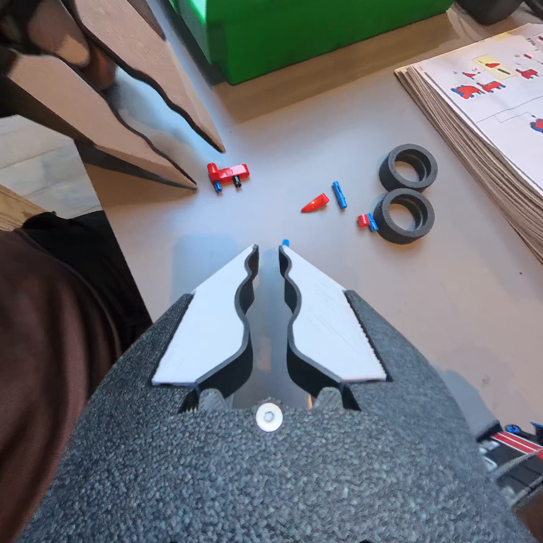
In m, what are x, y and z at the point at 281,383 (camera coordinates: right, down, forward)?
(0.007, 0.075, 0.152)

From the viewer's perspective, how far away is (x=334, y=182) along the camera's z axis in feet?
0.611

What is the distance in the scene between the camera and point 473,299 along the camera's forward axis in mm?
174

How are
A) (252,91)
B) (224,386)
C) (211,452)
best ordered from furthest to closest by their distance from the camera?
1. (252,91)
2. (224,386)
3. (211,452)

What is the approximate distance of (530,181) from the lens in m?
0.173

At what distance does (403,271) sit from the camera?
0.177 m

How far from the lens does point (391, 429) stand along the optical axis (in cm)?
5.0

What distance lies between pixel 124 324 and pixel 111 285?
49 millimetres

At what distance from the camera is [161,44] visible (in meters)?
0.130

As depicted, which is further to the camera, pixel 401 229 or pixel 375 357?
pixel 401 229

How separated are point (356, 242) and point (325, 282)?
0.093 metres

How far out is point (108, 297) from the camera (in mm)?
252

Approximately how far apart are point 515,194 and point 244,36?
0.247 metres

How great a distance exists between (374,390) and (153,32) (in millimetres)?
201

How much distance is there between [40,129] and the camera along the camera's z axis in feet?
3.141

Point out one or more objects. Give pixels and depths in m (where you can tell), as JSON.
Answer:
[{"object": "loose blue pin", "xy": [285, 242]}, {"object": "red curved slope", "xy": [316, 202], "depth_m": 0.180}, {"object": "part-built model", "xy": [514, 452], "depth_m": 0.112}]

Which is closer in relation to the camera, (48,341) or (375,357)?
(375,357)

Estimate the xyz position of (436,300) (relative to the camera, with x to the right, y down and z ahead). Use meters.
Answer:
(0.125, 0.022, 0.173)
